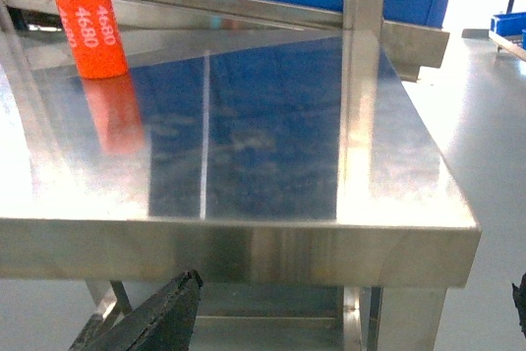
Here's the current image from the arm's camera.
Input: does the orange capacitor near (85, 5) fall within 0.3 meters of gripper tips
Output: no
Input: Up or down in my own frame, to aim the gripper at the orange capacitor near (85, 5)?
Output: up
